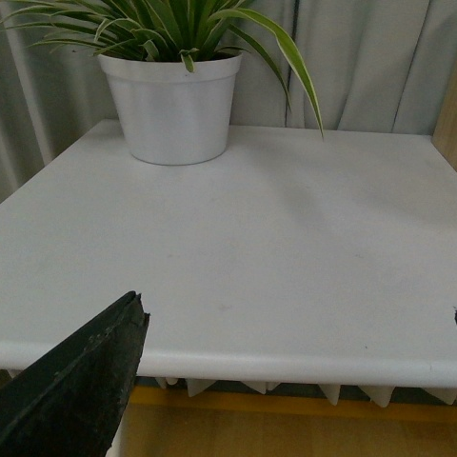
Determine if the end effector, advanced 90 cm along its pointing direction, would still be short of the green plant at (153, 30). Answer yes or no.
no
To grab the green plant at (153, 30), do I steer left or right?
left
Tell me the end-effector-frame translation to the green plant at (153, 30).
12.5 cm to the left, then 5.3 cm up, then 38.2 cm forward
